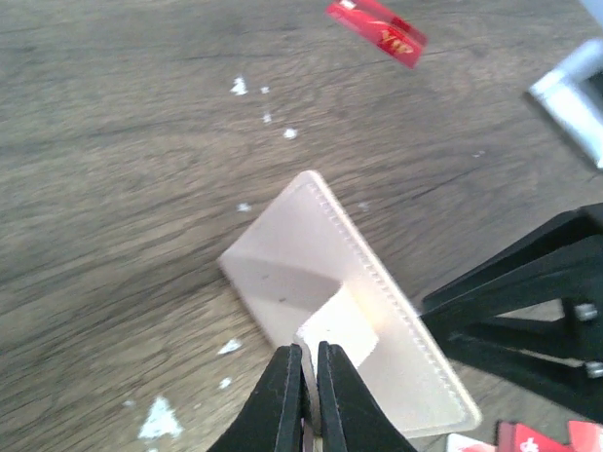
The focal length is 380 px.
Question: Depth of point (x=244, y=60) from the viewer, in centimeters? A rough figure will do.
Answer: It's roughly 26 cm from the lens.

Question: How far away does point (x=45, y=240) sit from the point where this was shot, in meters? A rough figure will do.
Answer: Somewhere near 0.18 m.

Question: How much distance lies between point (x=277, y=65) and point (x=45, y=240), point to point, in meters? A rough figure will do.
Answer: Just about 0.18 m.

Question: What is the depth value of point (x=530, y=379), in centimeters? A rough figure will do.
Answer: About 14 cm.

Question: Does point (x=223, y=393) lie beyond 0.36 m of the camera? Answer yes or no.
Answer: no

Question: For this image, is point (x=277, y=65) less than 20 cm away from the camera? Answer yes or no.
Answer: no

